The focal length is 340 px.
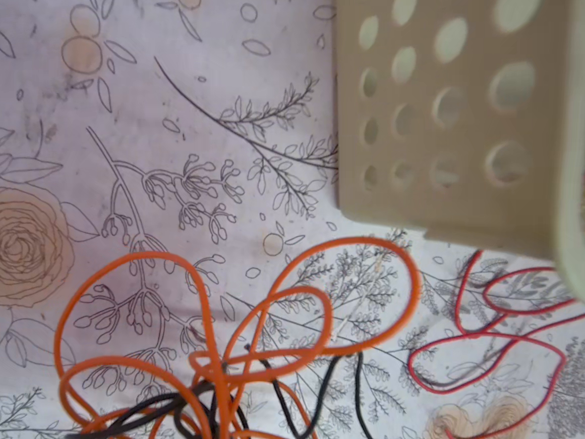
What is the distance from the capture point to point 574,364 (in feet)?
0.774

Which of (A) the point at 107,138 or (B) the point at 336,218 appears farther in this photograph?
(B) the point at 336,218

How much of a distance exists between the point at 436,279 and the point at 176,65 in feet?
0.489

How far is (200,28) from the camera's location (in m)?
0.124

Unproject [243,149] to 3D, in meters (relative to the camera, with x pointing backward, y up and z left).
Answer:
(-0.134, 0.025, 0.020)

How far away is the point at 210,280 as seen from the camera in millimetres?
130

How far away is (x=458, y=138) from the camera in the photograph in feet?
0.317

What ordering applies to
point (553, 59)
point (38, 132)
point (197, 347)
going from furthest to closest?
1. point (197, 347)
2. point (38, 132)
3. point (553, 59)

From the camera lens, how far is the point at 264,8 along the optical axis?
135 millimetres

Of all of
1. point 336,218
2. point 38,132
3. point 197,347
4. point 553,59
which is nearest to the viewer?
point 553,59

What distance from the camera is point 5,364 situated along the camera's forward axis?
0.313 feet

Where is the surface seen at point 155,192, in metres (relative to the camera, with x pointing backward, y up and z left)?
(-0.118, 0.009, 0.051)

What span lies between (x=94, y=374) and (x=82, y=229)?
52 millimetres

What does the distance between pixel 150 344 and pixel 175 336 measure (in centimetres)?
1.0

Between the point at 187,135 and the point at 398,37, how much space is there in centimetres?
7.1

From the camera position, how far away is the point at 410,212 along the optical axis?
113 mm

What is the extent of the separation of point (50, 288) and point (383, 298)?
14.3 centimetres

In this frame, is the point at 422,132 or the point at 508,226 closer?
the point at 508,226

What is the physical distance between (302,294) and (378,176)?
55 millimetres

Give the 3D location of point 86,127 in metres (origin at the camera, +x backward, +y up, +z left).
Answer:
(-0.107, 0.030, 0.071)

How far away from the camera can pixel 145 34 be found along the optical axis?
0.115 metres

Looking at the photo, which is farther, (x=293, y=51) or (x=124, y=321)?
(x=293, y=51)

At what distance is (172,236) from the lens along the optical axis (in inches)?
4.80
